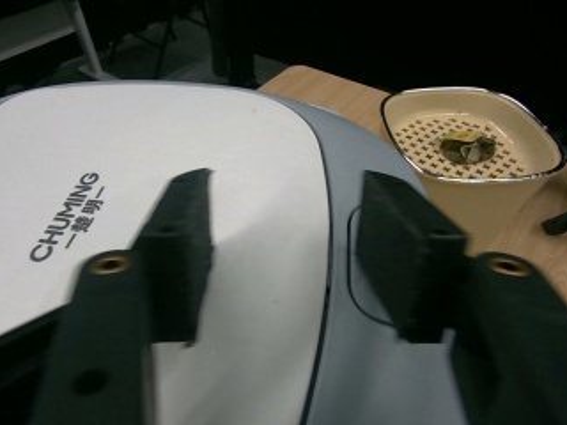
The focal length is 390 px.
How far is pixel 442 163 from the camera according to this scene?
36.7 centimetres

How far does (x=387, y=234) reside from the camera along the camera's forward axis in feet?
0.289

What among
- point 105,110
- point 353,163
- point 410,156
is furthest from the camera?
point 410,156

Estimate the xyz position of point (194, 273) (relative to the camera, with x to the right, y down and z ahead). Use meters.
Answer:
(-0.019, 0.013, 0.080)

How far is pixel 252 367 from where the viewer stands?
9.3cm

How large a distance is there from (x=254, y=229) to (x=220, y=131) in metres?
0.057

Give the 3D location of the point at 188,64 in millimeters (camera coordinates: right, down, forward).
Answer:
(-500, -779, 1993)

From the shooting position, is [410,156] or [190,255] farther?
[410,156]

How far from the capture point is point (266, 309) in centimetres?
10.2

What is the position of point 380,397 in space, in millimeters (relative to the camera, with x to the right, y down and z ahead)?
(23, 44, 92)

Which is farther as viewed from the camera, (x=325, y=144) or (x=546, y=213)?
(x=546, y=213)

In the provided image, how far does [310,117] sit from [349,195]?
0.048 m

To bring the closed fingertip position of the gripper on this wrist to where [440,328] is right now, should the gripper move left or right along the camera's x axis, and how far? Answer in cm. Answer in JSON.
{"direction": "right", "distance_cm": 3.0}

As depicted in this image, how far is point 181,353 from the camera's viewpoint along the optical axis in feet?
0.270

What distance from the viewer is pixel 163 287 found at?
0.076 meters

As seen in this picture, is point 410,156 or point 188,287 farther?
point 410,156

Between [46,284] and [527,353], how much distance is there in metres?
0.099

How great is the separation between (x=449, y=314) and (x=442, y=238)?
18mm

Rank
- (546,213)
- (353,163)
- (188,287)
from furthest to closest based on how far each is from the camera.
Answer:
(546,213)
(353,163)
(188,287)

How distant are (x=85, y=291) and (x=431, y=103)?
0.415 m

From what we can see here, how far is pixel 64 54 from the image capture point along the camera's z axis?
202.8cm

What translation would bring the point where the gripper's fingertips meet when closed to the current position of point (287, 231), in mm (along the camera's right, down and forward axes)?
(-1, 4, 6)

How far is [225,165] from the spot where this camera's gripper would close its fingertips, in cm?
3.7

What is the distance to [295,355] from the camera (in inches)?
3.76

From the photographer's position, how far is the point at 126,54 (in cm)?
213.5

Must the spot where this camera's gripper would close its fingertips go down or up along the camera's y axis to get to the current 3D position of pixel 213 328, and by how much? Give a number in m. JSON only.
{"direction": "down", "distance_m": 0.024}

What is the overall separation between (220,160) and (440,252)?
83 millimetres
